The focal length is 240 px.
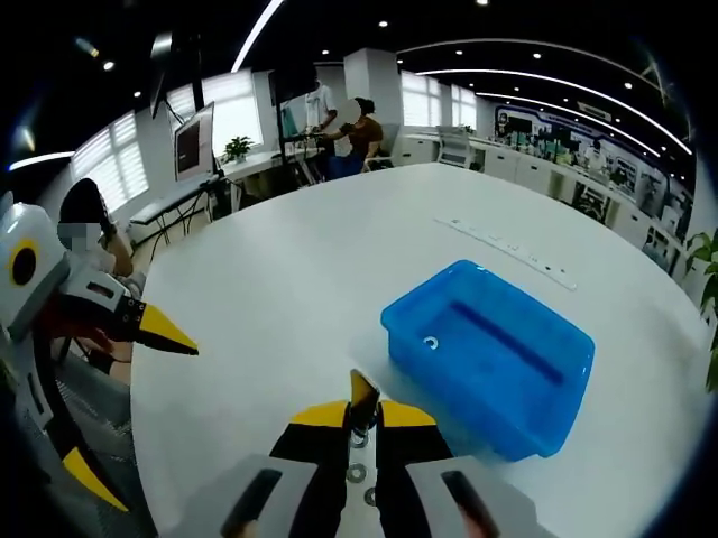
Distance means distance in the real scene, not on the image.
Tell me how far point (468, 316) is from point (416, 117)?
468.3 cm

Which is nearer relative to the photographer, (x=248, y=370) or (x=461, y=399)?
(x=461, y=399)

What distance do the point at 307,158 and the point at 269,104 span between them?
228.3cm

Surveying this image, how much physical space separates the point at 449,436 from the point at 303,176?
7.333 ft

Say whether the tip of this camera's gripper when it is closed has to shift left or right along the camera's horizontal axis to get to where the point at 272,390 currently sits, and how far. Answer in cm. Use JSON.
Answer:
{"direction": "left", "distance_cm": 8.4}

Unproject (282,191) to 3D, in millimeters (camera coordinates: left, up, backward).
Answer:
(847, 974, -2274)

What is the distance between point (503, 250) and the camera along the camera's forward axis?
1.110ft

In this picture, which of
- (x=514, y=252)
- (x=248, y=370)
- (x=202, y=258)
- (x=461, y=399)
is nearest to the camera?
(x=461, y=399)

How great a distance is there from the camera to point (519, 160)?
5.192 ft

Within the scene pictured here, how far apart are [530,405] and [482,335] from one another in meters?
0.087

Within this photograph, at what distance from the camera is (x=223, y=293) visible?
29.7 cm

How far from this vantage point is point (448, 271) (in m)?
0.220

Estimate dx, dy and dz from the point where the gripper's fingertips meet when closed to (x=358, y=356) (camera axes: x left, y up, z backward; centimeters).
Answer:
(0.8, -0.6, -8.6)

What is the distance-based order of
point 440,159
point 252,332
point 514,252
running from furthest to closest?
point 440,159 → point 514,252 → point 252,332

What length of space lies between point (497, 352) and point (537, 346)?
0.144ft

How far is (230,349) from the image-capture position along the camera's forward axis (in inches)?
8.73

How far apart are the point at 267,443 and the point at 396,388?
11.7 centimetres

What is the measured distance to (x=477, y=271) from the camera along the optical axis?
0.218 metres

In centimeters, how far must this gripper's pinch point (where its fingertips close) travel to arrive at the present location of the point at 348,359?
8.7

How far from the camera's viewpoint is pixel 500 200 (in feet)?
1.741

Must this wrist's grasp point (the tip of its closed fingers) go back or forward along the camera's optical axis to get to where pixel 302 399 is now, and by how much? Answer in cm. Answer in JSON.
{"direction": "forward", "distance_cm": 5.3}

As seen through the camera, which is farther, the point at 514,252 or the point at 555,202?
the point at 555,202

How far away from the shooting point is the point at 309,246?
0.378 m

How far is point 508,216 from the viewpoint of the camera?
17.50 inches

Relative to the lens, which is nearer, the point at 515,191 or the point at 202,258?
the point at 202,258

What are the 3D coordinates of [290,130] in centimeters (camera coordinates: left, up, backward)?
(52.0, 109.8, -139.2)

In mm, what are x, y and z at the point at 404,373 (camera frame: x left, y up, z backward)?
(-37, -79, -194)
